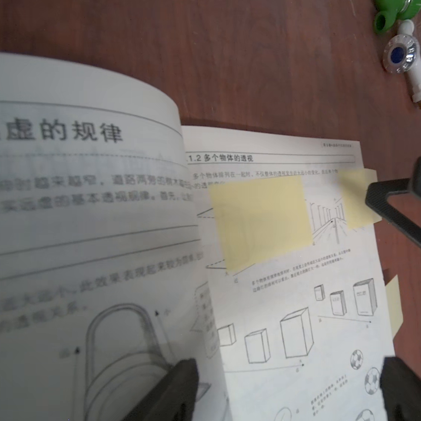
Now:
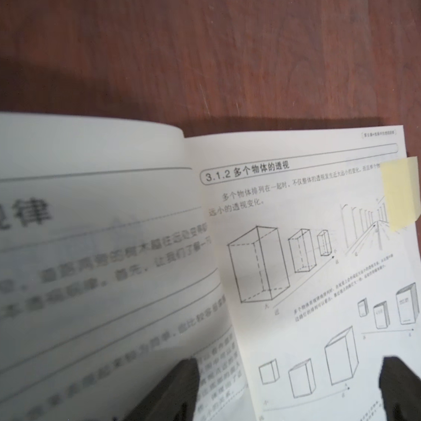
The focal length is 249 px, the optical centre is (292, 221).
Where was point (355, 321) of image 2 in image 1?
[312, 303]
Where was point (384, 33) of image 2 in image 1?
[345, 69]
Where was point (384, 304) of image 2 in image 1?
[341, 293]
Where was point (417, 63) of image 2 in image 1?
[375, 95]
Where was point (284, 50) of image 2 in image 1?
[256, 72]
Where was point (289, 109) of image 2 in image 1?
[258, 117]
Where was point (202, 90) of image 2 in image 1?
[182, 93]
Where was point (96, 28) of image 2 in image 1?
[100, 38]
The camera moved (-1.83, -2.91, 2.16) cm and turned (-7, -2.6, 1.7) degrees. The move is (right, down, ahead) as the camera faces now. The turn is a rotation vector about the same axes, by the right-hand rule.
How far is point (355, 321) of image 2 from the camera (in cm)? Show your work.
Match in image 1: (312, 303)
Lens distortion: small, but non-square pixels can throw off triangulation
Depth by eye ~ 17.7 cm
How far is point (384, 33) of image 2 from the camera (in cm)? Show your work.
Match in image 1: (345, 69)
Lens distortion: small, but non-square pixels can throw off triangulation
Depth by eye ~ 21.6 cm
